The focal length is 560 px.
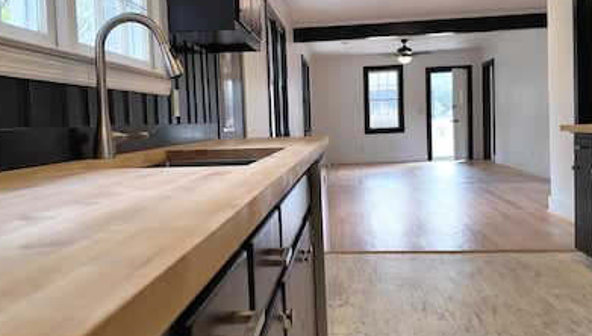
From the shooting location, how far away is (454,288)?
10.4ft

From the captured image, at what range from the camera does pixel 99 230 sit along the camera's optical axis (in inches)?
23.9

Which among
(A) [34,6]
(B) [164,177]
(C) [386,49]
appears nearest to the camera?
(B) [164,177]

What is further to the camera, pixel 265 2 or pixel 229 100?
pixel 265 2

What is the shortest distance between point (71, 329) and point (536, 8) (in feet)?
27.4

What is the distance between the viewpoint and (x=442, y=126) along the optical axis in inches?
482

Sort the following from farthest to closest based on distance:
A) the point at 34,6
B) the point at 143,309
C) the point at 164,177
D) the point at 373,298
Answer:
the point at 373,298, the point at 34,6, the point at 164,177, the point at 143,309

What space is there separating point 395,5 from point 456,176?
10.1 ft

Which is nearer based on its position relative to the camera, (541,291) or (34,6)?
(34,6)

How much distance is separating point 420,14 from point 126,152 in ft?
21.5

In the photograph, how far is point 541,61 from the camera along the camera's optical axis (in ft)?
27.3

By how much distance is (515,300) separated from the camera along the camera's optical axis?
2.96 metres

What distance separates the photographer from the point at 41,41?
1.53m

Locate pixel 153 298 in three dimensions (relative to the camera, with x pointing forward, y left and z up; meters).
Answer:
(0.42, 0.10, -0.10)

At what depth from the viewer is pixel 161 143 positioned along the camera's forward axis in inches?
92.6

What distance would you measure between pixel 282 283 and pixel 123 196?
1.36 feet

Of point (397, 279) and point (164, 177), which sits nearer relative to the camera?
point (164, 177)

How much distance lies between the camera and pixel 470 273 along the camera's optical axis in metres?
3.46

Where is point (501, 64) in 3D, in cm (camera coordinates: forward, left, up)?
(1022, -376, 190)

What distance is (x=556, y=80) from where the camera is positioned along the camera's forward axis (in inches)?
202

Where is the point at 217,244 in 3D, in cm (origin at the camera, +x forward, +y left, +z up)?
(59, 8, -8)

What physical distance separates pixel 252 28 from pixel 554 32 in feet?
11.4

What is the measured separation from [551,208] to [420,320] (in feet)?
10.5
